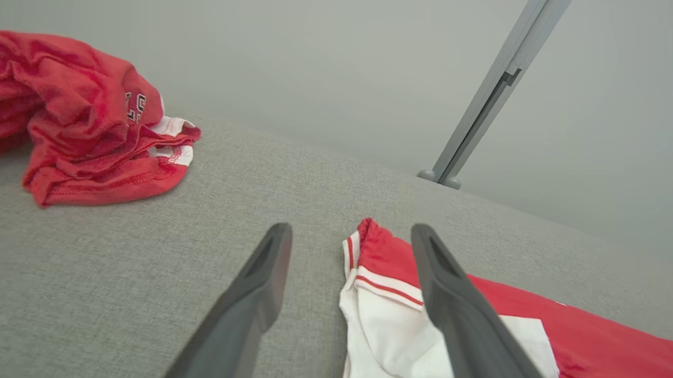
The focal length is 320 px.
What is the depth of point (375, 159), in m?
0.738
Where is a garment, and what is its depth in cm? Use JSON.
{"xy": [43, 91], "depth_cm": 19.0}
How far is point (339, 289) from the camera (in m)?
0.243
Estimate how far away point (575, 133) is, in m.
0.676
